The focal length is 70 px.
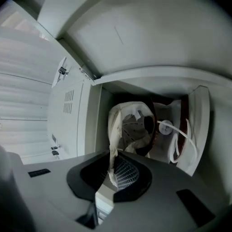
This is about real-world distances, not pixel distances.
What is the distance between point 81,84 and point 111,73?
86mm

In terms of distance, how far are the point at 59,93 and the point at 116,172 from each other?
1.021ft

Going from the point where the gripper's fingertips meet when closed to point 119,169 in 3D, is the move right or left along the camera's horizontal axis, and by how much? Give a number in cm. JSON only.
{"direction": "right", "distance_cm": 1.9}

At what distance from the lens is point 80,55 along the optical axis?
7.4 centimetres

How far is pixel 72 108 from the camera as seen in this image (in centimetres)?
15.3

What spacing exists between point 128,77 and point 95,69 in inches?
2.35

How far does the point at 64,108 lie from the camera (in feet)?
0.598

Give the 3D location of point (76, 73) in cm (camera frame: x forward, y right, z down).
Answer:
(15.8, -10.9, -11.9)

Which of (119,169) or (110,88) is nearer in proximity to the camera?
(119,169)

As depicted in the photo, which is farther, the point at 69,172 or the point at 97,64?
the point at 97,64

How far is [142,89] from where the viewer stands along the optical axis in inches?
6.44

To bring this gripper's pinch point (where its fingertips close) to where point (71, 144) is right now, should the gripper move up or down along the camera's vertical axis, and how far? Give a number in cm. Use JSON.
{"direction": "down", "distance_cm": 2.2}

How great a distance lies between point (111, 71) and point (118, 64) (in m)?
0.016

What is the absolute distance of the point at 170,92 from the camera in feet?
0.487

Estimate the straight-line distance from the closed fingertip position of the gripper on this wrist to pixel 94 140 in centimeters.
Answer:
4.7

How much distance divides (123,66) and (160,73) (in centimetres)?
5.2

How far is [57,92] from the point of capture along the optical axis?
239 mm

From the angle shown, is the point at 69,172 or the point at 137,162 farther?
the point at 137,162

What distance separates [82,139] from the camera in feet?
0.425

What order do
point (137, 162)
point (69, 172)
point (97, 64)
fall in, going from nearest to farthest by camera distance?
point (69, 172), point (137, 162), point (97, 64)

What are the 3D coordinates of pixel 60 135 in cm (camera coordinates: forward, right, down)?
(19.2, -19.0, 6.9)

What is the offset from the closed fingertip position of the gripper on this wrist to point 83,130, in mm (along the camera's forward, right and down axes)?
(22, -53, -24)

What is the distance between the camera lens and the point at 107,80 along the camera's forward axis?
0.340 feet

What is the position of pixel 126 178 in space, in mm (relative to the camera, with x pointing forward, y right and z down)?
(66, 14, 75)

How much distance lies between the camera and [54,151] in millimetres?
162

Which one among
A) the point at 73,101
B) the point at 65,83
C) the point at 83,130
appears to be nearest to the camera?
the point at 83,130

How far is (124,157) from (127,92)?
0.168 m
